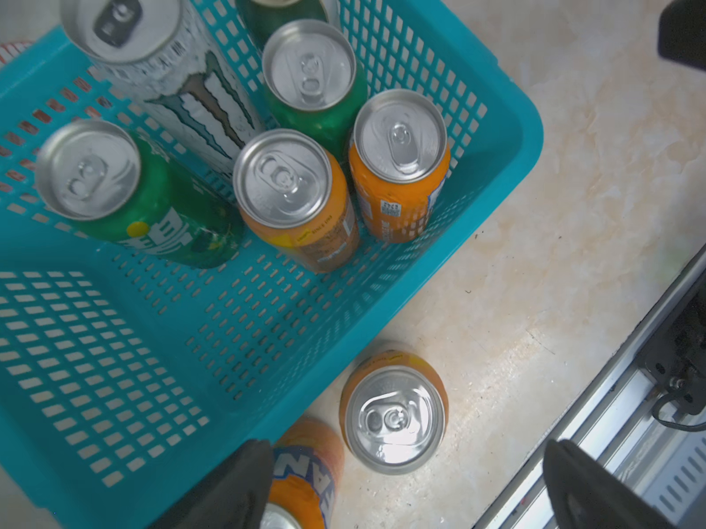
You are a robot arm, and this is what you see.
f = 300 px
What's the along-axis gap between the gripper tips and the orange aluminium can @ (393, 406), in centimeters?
approx. 4.9 centimeters
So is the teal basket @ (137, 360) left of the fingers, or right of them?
left
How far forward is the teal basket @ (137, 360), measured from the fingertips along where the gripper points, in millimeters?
approx. 118 millimeters
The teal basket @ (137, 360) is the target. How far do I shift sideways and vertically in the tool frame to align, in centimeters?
20.5 centimeters left; 7.2 centimeters down
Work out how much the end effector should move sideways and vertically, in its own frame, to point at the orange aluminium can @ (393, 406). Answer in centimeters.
0.2 centimeters left; 4.0 centimeters down
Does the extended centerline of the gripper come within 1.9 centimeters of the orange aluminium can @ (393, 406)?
nope
